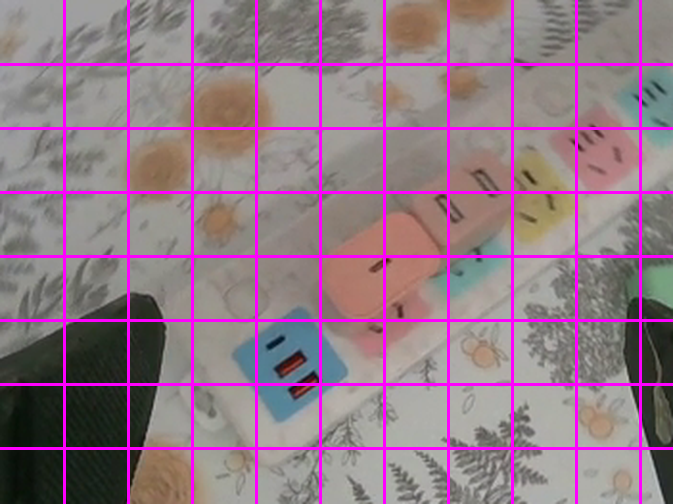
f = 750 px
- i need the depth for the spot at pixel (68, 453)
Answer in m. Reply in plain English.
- Looks like 0.112m.
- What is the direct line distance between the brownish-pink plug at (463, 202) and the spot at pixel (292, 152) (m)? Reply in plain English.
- Around 0.111m, point to point.
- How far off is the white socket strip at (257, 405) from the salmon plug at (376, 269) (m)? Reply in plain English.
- Straight line: 0.074m.
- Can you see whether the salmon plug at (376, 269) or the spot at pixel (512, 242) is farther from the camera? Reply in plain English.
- It's the spot at pixel (512, 242).
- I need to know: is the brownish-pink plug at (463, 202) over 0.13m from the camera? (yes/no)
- yes
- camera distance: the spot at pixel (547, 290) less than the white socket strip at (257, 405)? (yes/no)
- no
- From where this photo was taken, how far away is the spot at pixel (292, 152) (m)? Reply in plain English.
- Roughly 0.359m.
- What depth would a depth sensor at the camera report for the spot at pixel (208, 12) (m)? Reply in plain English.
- About 0.378m from the camera.
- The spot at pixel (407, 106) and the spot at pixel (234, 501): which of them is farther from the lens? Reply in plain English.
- The spot at pixel (407, 106) is the farther one.
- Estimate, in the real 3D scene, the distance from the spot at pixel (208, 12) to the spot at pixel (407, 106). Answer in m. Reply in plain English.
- I'd say 0.112m.
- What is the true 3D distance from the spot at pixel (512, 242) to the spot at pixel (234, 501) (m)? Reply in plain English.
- Roughly 0.158m in a straight line.
